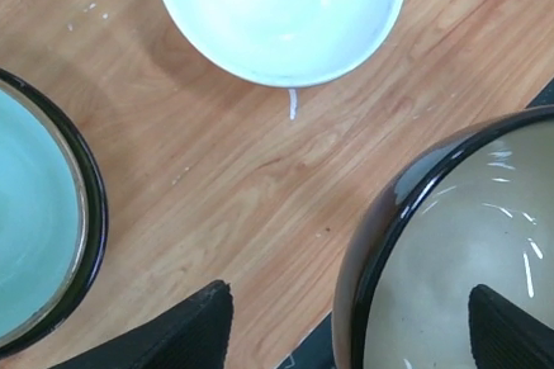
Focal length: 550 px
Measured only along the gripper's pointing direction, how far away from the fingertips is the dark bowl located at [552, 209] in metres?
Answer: 0.035m
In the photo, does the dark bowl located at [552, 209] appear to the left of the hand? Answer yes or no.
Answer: no
